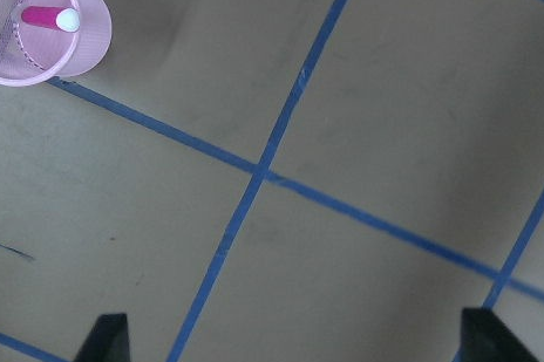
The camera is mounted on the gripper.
Does the end effector need a leftward or rightward shift to align with the pink cup?
left

Still short of the pink cup after the jaws advance 10 cm straight ahead? Return a boolean.
True

